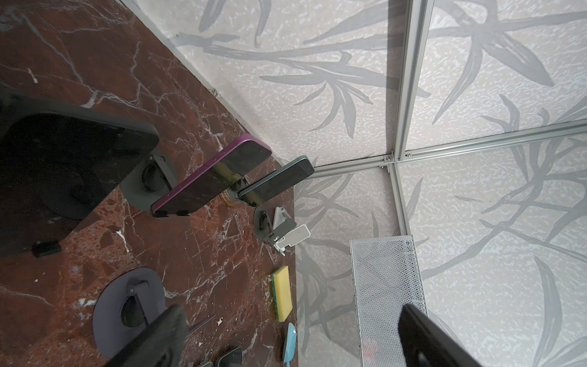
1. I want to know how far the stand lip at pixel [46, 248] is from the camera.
0.189 meters
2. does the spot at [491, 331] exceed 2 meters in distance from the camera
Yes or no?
No
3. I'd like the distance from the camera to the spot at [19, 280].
0.186 meters
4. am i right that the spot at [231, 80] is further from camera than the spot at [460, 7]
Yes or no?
Yes
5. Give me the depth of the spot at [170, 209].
0.282 meters
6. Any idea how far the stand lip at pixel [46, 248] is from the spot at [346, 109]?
0.585 meters
